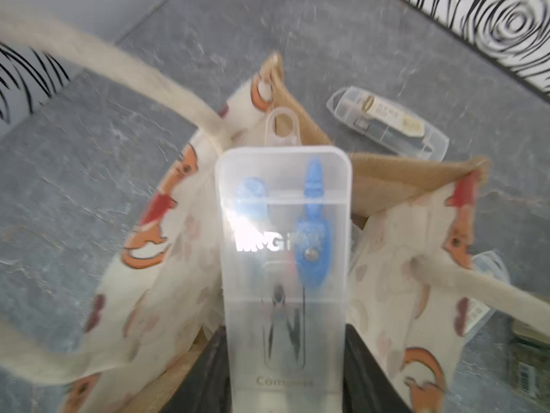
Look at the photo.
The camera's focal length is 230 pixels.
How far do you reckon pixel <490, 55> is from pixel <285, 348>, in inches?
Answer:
17.5 in
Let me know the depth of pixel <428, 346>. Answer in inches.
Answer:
4.3 in
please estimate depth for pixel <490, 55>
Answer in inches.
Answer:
12.1 in
